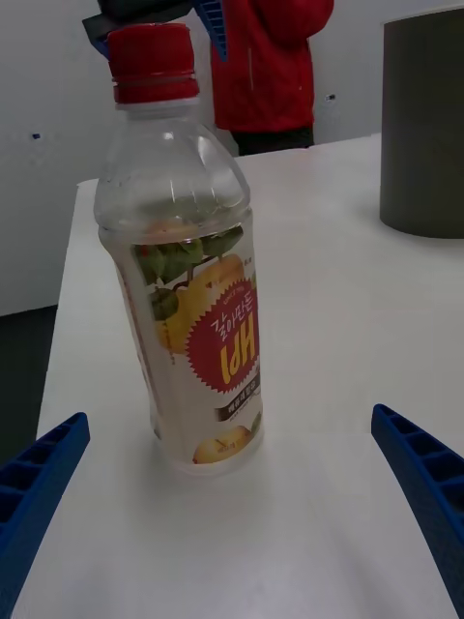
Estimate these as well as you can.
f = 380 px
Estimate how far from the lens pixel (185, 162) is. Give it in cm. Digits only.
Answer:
13.7
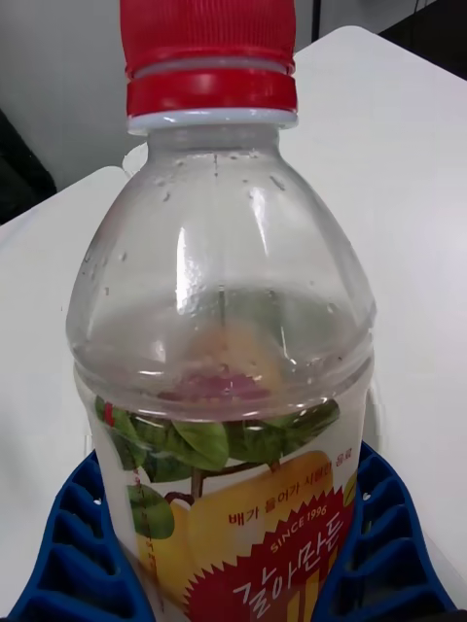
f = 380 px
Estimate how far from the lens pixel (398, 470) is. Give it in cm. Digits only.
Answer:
43.4
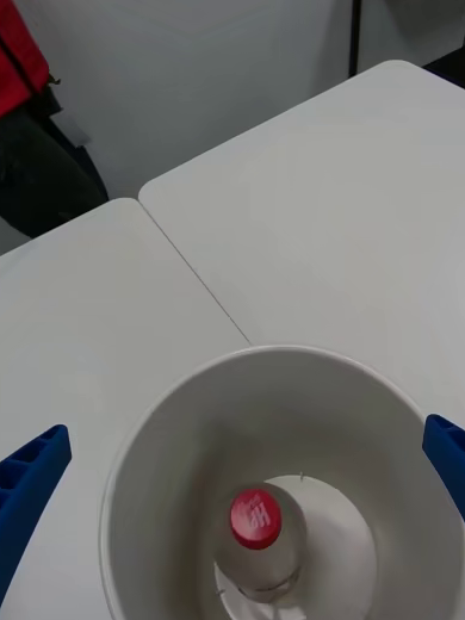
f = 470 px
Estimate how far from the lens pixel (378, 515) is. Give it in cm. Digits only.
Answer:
39.7
